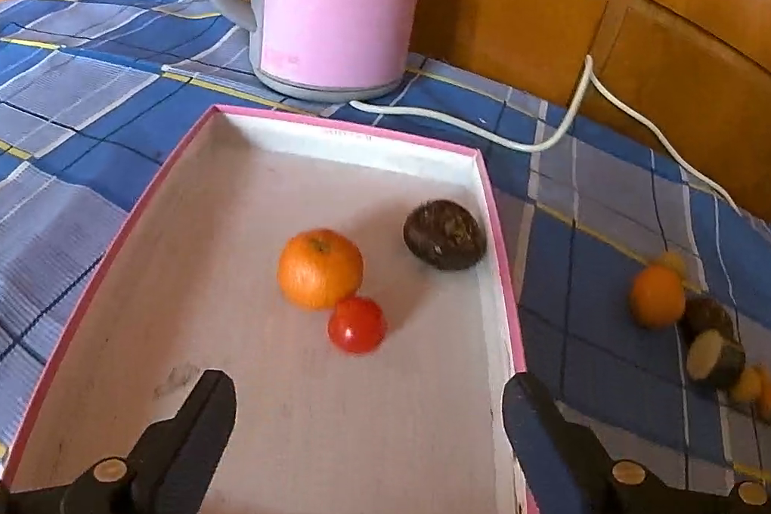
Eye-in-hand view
Query: Which side edge of the image is the blue plaid cloth at (62, 143) not close to, right or left?
a. right b. left
Result: a.
Query: Which side should I shove the blue plaid cloth at (62, 143) from, left or right, so it slides out of the frame across the more distant side edge?
a. right b. left
Result: b.
